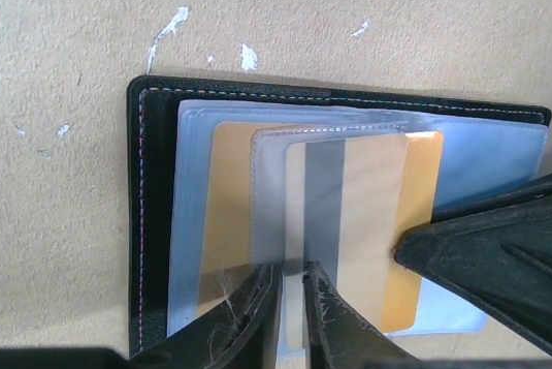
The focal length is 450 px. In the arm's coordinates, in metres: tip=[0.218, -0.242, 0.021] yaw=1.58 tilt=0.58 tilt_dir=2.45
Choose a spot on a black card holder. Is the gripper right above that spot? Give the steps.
Black card holder: at (156, 93)
Where the gripper would land: (277, 253)
Gap right in the picture ≈ -0.035 m
Gap up in the picture ≈ 0.059 m
Picture right, in the arm's axes = (cos(yaw), sin(yaw)) = (cos(1.58), sin(1.58)) = (-0.009, 1.000)
Picture up, in the arm's axes = (-sin(yaw), cos(yaw)) = (-1.000, -0.009)
Move = gap right × picture right + gap up × picture up = -0.035 × (-0.009, 1.000) + 0.059 × (-1.000, -0.009) = (-0.059, -0.036) m
New position = tip + move = (0.218, -0.242) + (-0.059, -0.036) = (0.159, -0.278) m
Length of the move = √((-0.059)² + (-0.036)²) = 0.069 m
Lined up (within 0.02 m)? 0.069 ≥ 0.02, so no
